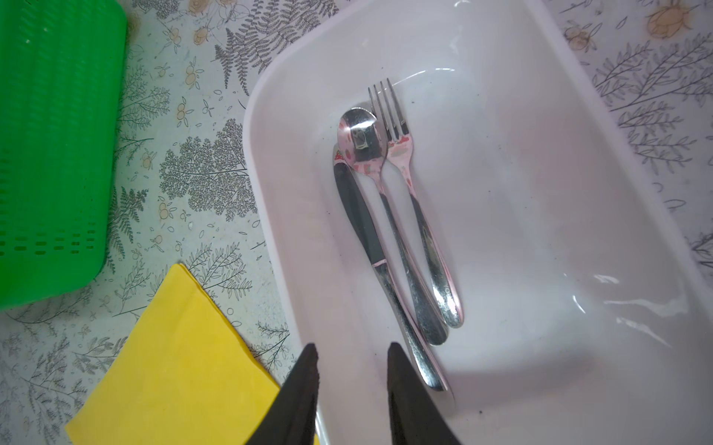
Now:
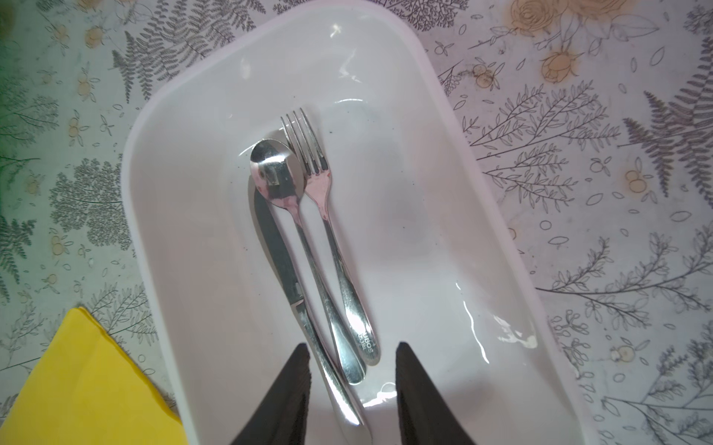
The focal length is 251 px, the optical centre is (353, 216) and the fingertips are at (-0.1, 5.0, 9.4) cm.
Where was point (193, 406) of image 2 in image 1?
[301, 334]
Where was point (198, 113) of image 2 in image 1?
[303, 80]
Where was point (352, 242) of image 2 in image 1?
[436, 206]
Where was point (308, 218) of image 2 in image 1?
[390, 183]
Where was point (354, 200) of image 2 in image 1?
[437, 164]
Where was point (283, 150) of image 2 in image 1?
[371, 117]
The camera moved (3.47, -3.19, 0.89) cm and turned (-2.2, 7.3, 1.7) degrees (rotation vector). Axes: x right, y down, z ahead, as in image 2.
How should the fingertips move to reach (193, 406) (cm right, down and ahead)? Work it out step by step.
Match in image 1: (301, 334)
Lens distortion: small
Without the rotation = (301, 334) rotated by (2.2, -7.3, -1.7) degrees = (271, 328)
Disparity in x = 271 - 193 = 78 px
Pixels from centre = 271 - 353 = -82 px
Depth = (focal length · move right - pixels from centre · move ahead) / disparity = (251 · 3.47 - (-82) · 0.89) / 78 = (870.97 - (-72.98)) / 78 = 943.95 / 78 = 12.1 cm
Right of the camera ≈ -7.8 cm
Down from the camera ≈ 8.6 cm
Offset = (right, down, depth) - fingertips = (-7.8, 8.6, 12.1) - (-0.1, 5.0, 9.4) = (-7.7, 3.6, 2.7) cm
Between the fingers? no
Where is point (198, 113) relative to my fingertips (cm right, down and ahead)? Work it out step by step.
Match in image 1: (303, 80)
Lens distortion: small
Without the rotation = (303, 80) rotated by (2.2, -7.3, -1.7) degrees = (263, 64)
Disparity in x = 263 - 198 = 65 px
Pixels from centre = 263 - 353 = -90 px
Depth = (focal length · move right - pixels from centre · move ahead) / disparity = (251 · 3.47 - (-90) · 0.89) / 65 = (870.97 - (-80.1)) / 65 = 951.07 / 65 = 14.6 cm
Right of the camera ≈ -9.0 cm
Down from the camera ≈ -5.7 cm
Offset = (right, down, depth) - fingertips = (-9.0, -5.7, 14.6) - (-0.1, 5.0, 9.4) = (-8.9, -10.7, 5.2) cm
Between the fingers? no
